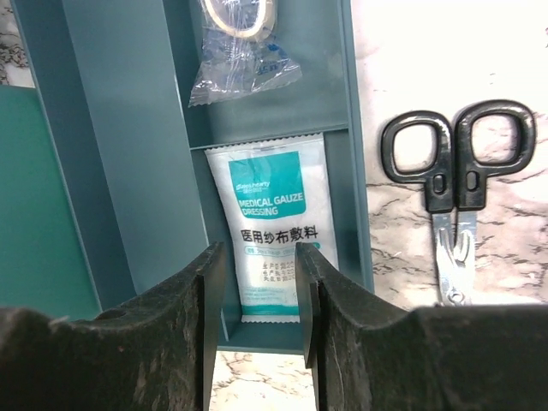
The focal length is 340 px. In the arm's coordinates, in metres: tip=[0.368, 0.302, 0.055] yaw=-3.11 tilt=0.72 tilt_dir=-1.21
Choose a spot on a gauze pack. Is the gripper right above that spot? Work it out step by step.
Gauze pack: pixel (272, 184)
Spot straight below the gripper: (277, 230)
Gap right in the picture ≈ -0.002 m
Gap up in the picture ≈ 0.025 m
Picture right, in the arm's axes = (cos(yaw), sin(yaw)) = (cos(-3.11), sin(-3.11)) = (-1.000, -0.032)
Picture up, in the arm's axes = (-sin(yaw), cos(yaw)) = (0.032, -1.000)
Move = gap right · picture right + gap up · picture up = -0.002 · (-1.000, -0.032) + 0.025 · (0.032, -1.000) = (0.003, -0.025) m
New position = tip + move = (0.368, 0.302) + (0.003, -0.025) = (0.371, 0.277) m
Length of the move = √(0.003² + (-0.025)²) = 0.025 m
Lined up (within 0.02 m)? 0.025 ≥ 0.02, so no
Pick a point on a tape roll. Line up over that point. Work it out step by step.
Tape roll: pixel (261, 29)
Spot straight below the gripper: (277, 230)
Gap right in the picture ≈ -0.003 m
Gap up in the picture ≈ 0.094 m
Picture right, in the arm's axes = (cos(yaw), sin(yaw)) = (cos(-3.11), sin(-3.11)) = (-1.000, -0.032)
Picture up, in the arm's axes = (-sin(yaw), cos(yaw)) = (0.032, -1.000)
Move = gap right · picture right + gap up · picture up = -0.003 · (-1.000, -0.032) + 0.094 · (0.032, -1.000) = (0.006, -0.094) m
New position = tip + move = (0.368, 0.302) + (0.006, -0.094) = (0.374, 0.208) m
Length of the move = √(0.006² + (-0.094)²) = 0.094 m
Lined up before the move (within 0.02 m)? 0.094 ≥ 0.02, so no
